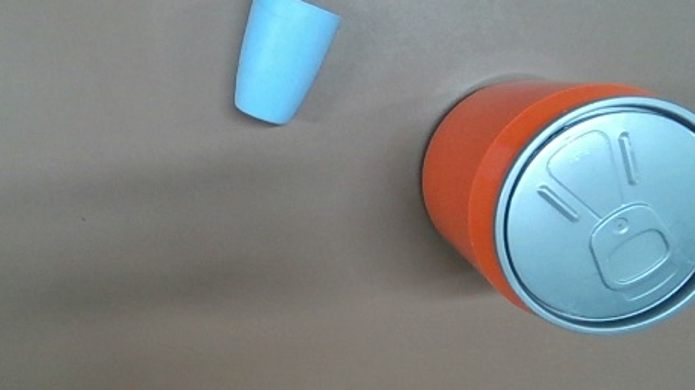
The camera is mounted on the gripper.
Question: Answer false or true: the light-blue cup seen at <288, 38> is to the left of the grey lid seen at <621, 201>. Answer in JSON.
Answer: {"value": "true"}

Question: Putting the light-blue cup seen at <288, 38> and the grey lid seen at <621, 201> in a lunchbox without changing their sideways order in the image, on which side does the grey lid seen at <621, 201> end up: left or right? Answer in JSON.
Answer: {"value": "right"}

